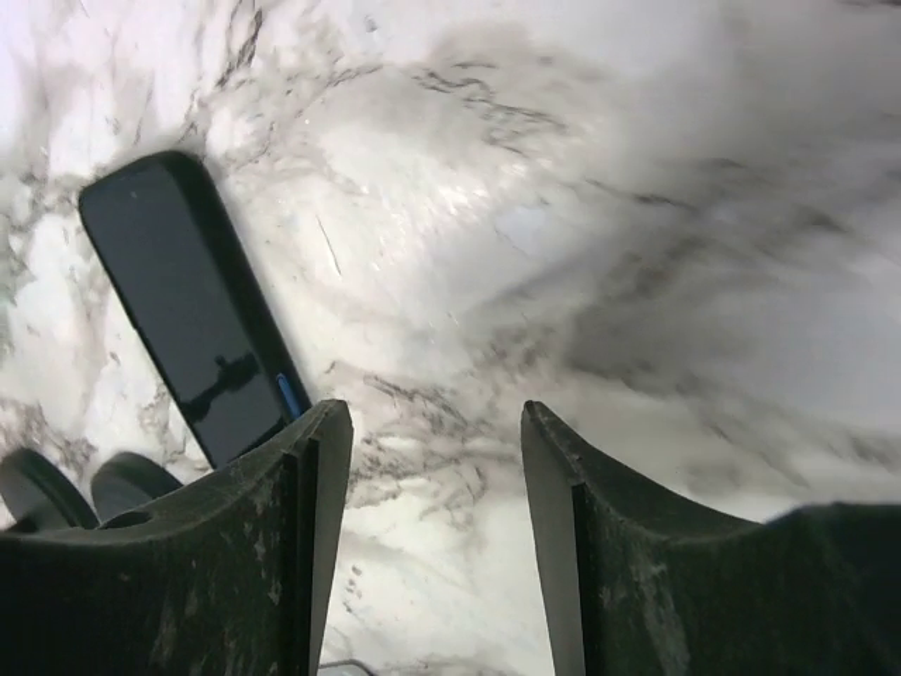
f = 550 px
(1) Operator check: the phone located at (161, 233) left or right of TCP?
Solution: left
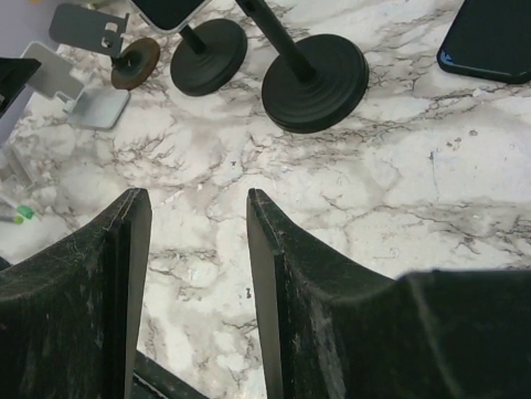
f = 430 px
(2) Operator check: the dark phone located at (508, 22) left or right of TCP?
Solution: right
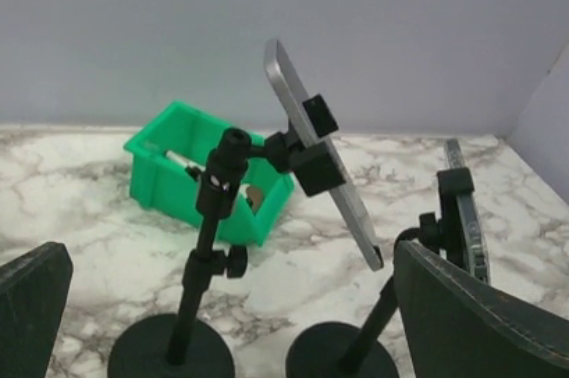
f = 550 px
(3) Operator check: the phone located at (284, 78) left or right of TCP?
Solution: right
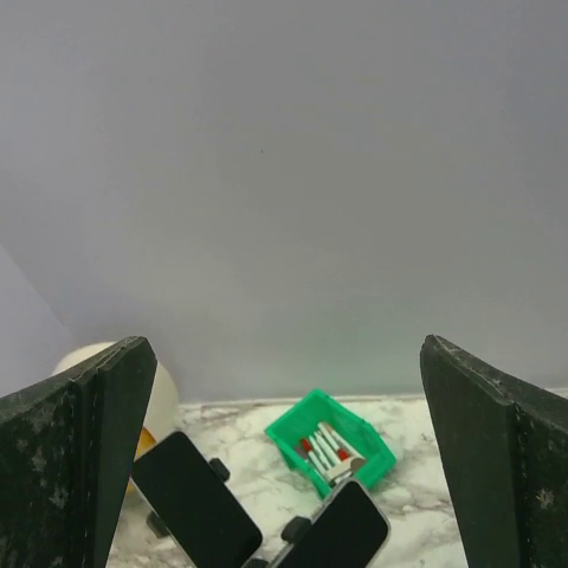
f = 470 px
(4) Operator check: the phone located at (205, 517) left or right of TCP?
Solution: left
